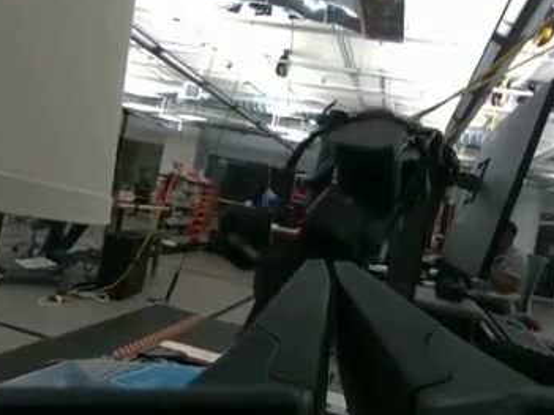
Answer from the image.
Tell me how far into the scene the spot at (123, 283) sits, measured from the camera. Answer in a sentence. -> It's 4.0 meters away.
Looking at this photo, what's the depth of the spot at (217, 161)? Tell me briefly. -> Depth: 5.2 meters.
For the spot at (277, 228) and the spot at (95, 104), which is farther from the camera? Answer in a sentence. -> It's the spot at (277, 228).
